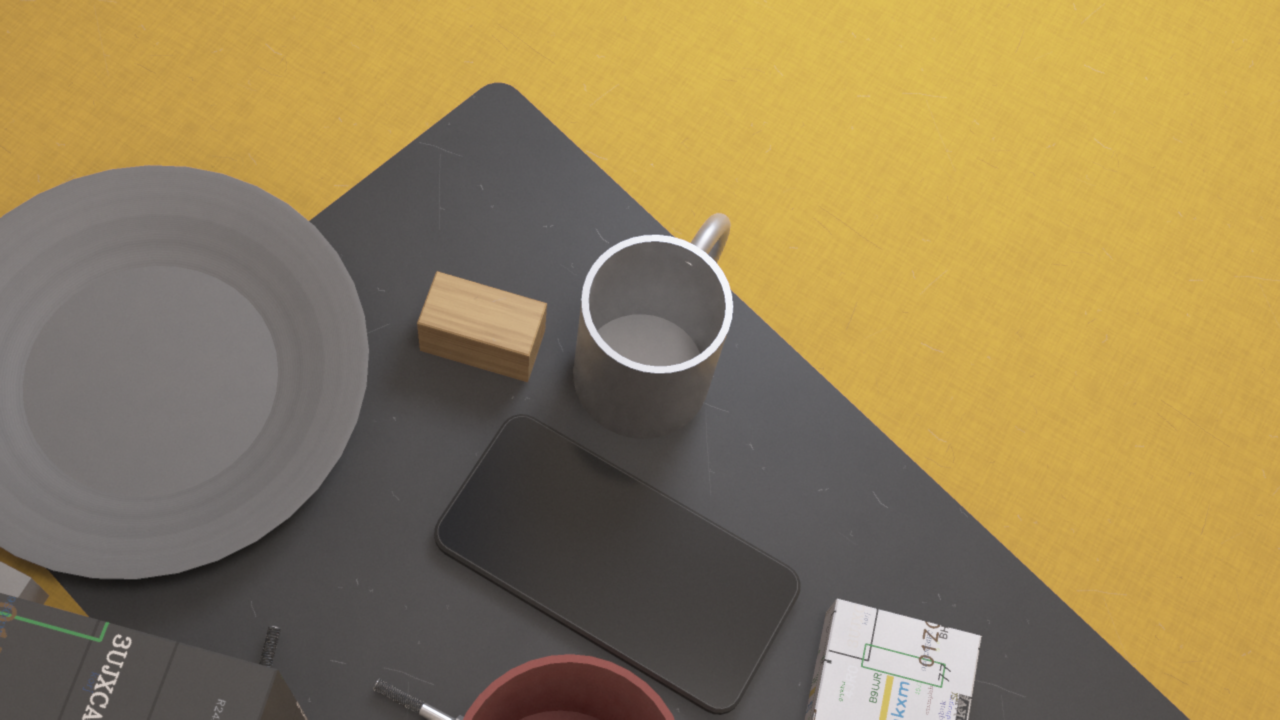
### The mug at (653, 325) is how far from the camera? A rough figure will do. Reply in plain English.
I'd estimate 0.79 m.

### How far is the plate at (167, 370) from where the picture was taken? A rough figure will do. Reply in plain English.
The depth is 0.76 m.

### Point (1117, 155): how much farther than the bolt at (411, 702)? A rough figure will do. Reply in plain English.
By about 0.15 m.

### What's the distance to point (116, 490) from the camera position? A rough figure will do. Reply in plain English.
Approximately 0.74 m.

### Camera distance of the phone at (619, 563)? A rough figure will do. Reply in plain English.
About 0.74 m from the camera.

